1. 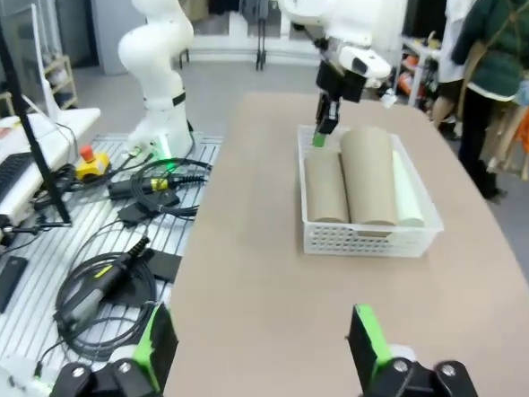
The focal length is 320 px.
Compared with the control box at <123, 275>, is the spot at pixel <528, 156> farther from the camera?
yep

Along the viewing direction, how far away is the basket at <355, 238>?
about 45.0 cm

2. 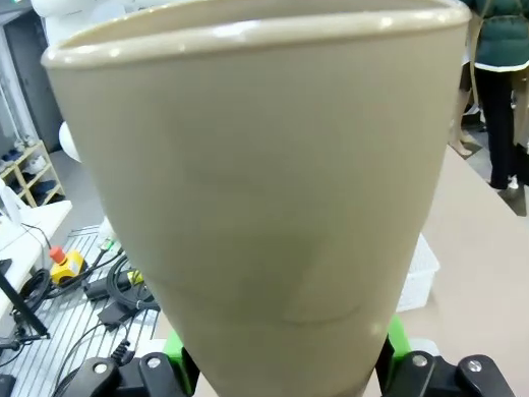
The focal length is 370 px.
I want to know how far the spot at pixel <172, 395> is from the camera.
about 8.3 cm

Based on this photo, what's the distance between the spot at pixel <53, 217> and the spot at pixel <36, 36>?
about 385.7 cm

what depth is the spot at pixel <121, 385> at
about 8.9 cm

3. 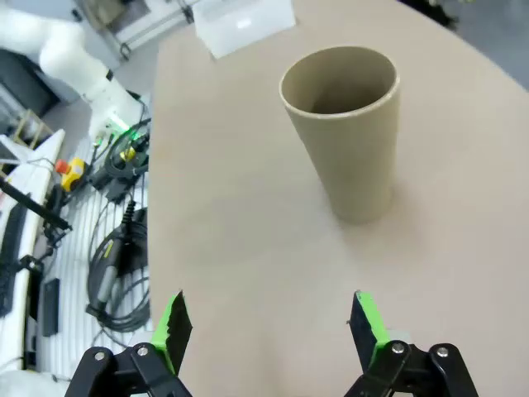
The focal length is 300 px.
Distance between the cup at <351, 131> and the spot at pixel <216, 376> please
about 25.1 cm

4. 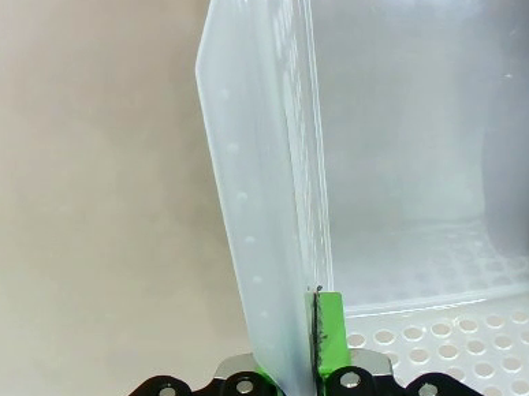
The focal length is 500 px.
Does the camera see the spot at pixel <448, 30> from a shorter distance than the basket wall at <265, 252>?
nope

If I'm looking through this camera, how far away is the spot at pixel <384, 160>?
about 17.7 cm

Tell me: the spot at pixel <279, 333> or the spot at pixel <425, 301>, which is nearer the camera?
the spot at pixel <279, 333>

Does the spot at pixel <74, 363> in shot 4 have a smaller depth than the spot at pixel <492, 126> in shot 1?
yep

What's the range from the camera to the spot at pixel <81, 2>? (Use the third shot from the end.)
about 59.1 cm

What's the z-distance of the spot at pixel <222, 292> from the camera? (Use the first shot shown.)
about 42.5 cm

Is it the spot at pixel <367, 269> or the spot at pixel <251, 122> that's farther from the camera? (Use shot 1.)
the spot at pixel <251, 122>

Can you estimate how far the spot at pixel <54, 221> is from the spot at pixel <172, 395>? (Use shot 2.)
about 116.0 cm

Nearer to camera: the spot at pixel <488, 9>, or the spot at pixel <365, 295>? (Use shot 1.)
the spot at pixel <365, 295>

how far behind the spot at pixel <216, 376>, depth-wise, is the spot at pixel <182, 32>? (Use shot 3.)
about 51.5 cm

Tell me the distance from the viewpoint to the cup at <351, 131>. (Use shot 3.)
about 17.8 cm

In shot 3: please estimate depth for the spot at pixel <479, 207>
about 25.6 cm

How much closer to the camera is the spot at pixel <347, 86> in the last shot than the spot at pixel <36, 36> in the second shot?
343.8 cm

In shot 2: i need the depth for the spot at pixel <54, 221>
about 104.8 cm

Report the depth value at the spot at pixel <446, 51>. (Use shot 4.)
about 15.6 cm

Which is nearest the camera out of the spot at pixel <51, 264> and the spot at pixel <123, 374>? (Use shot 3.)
the spot at pixel <123, 374>

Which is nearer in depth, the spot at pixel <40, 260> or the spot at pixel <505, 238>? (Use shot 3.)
the spot at pixel <505, 238>

